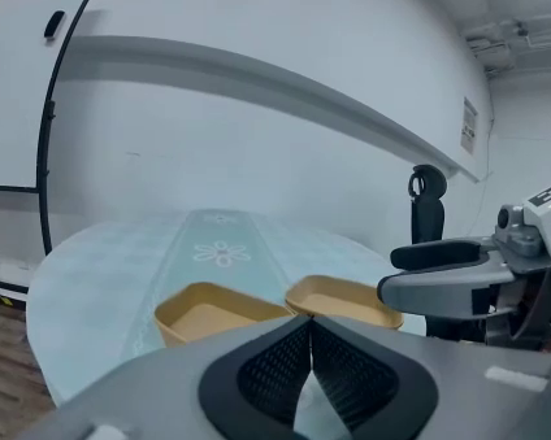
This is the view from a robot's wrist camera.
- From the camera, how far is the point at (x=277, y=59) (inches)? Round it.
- About 31 inches
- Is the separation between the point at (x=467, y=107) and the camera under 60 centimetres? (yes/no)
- No
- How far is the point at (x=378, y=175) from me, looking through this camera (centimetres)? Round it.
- About 131 centimetres
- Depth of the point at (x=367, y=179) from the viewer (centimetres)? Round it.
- About 128 centimetres
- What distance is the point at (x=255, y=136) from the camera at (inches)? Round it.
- About 39 inches
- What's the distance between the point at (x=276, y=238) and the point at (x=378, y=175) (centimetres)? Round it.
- About 104 centimetres
